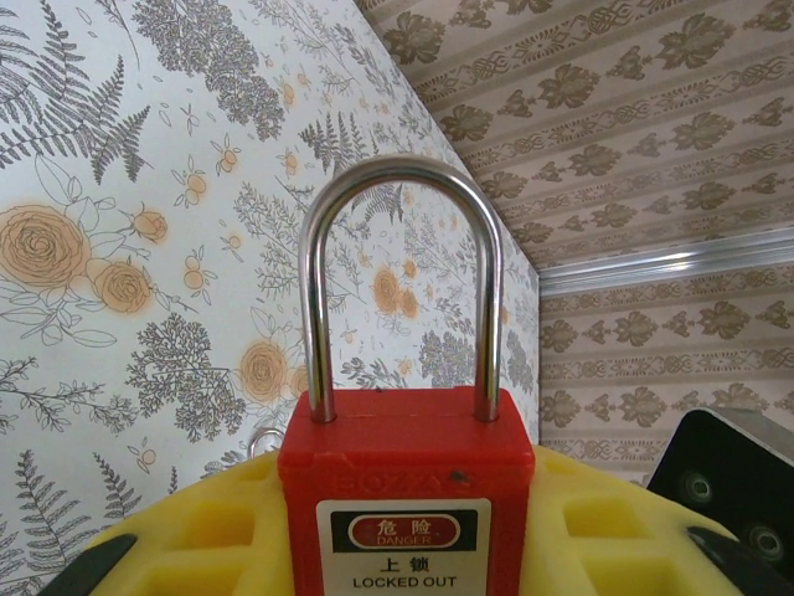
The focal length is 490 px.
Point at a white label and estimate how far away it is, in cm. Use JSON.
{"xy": [381, 546], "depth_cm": 7.7}
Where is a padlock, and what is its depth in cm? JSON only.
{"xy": [406, 484], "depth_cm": 7.4}
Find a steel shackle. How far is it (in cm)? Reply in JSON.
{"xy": [390, 168], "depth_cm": 6.8}
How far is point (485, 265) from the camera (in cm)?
8.1
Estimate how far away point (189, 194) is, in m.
0.295
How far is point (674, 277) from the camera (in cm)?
86.2
